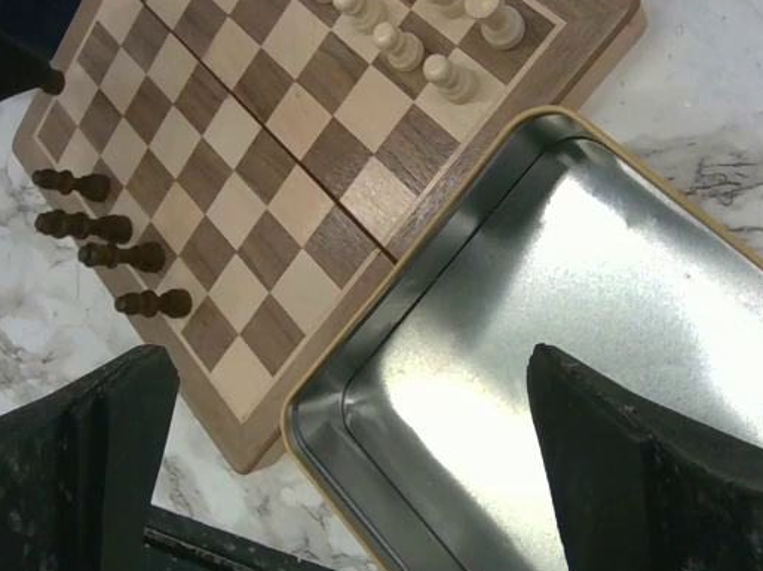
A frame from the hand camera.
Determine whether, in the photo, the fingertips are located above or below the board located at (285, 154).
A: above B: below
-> B
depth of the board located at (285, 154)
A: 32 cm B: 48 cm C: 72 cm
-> A
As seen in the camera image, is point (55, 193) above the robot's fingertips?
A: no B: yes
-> B
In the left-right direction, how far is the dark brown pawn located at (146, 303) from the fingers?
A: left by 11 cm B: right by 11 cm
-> A
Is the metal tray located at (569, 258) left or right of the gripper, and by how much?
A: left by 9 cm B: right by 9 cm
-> B
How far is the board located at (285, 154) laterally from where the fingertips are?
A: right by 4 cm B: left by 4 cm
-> B
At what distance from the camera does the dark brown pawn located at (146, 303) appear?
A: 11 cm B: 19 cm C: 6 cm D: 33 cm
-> D
